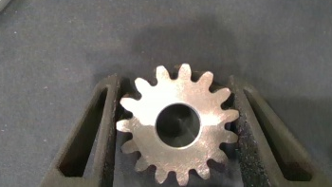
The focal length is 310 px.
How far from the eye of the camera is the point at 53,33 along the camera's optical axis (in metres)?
0.124

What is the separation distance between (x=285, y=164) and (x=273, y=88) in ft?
0.171

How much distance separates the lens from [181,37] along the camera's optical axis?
5.07 inches

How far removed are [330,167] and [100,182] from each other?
11.4cm

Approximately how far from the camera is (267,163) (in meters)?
0.084

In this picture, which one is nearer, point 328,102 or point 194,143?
point 194,143

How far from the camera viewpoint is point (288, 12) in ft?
0.440

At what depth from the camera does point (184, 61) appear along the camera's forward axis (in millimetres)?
129

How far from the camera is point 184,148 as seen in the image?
11.4cm

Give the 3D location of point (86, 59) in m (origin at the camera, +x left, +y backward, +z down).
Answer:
(0.033, -0.126, -0.014)

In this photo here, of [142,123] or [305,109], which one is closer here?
[142,123]

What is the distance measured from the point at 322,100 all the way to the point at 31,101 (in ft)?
0.412

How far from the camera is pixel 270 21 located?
0.133 meters

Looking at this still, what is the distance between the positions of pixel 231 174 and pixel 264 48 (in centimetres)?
5.6

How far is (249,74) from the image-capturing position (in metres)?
0.134

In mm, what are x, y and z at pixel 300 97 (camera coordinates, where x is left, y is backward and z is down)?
(-58, -138, 2)
